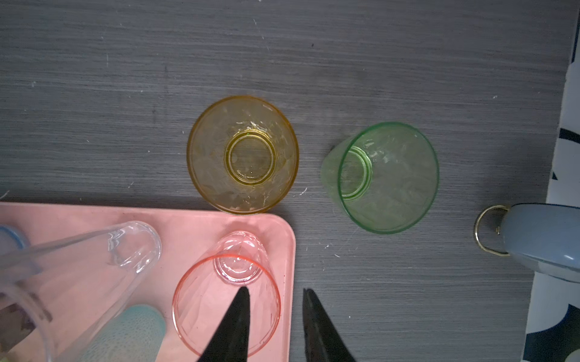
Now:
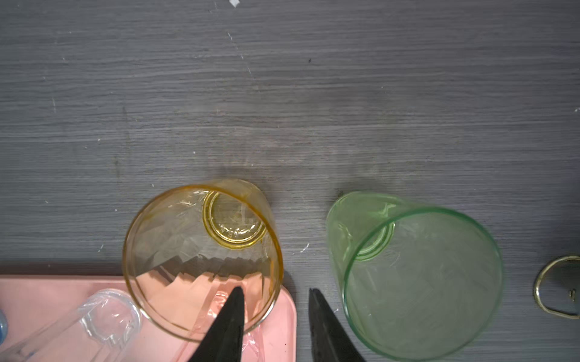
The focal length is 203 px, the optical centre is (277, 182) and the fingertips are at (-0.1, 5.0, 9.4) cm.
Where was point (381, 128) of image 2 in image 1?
[363, 99]
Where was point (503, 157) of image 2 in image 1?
[447, 127]
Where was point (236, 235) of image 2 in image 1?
[250, 177]
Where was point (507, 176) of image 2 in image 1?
[451, 142]
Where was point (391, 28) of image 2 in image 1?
[370, 28]
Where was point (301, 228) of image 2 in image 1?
[301, 175]
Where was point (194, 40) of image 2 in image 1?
[227, 21]
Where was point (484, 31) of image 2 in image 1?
[432, 37]
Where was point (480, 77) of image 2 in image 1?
[430, 68]
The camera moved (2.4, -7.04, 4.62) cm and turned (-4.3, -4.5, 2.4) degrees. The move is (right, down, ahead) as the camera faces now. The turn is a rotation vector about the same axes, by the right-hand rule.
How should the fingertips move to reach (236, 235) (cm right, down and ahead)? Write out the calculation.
Same point in image 1: (250, 177)
Lens distortion: small
Corrected for the turn = (250, 177) rotated by (4.3, 4.5, -2.4) degrees = (266, 163)
Disparity in y = 163 − 235 = -72 px
Pixels from centre = 163 − 182 = -19 px
Depth = (focal length × move down − pixels from centre × move ahead) / disparity = (203 × (-7.04) − (-19) × 4.62) / (-72) = (-1429.12 − (-87.78)) / (-72) = -1341.34 / (-72) = 18.6 cm
Right of the camera ≈ -3.7 cm
Down from the camera ≈ 4.6 cm
From the fingertips = (right, down, depth) − fingertips = (-3.7, 4.6, 18.6) − (-0.1, 5.0, 9.4) = (-3.6, -0.4, 9.2) cm
Would closing now pinch that exact spot? no
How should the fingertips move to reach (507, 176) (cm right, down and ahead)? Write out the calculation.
Same point in image 1: (451, 142)
Lens distortion: small
Corrected for the turn = (451, 142) rotated by (4.3, 4.5, -2.4) degrees = (482, 114)
Disparity in y = 114 − 176 = -62 px
Pixels from centre = 114 − 182 = -68 px
Depth = (focal length × move down − pixels from centre × move ahead) / disparity = (203 × (-7.04) − (-68) × 4.62) / (-62) = (-1429.12 − (-314.16)) / (-62) = -1114.96 / (-62) = 18.0 cm
Right of the camera = (x − centre x) × depth / focal length = (507 − 277) × 18.0 / 203 = 20.4 cm
Down from the camera = (y − centre y) × depth / focal length = (176 − 182) × 18.0 / 203 = -0.5 cm
From the fingertips = (right, down, depth) − fingertips = (20.4, -0.5, 18.0) − (-0.1, 5.0, 9.4) = (20.5, -5.5, 8.6) cm
Would closing now pinch that exact spot? no
